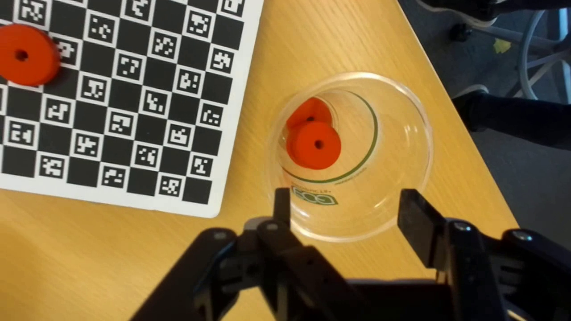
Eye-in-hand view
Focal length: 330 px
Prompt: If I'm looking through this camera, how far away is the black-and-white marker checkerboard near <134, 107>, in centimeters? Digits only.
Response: 23.2

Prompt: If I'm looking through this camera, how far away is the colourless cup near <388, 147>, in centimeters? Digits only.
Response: 21.0

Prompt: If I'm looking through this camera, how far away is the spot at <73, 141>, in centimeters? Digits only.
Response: 22.9

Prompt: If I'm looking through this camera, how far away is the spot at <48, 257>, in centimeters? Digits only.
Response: 26.9

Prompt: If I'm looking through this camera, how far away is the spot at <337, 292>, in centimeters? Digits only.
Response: 8.2

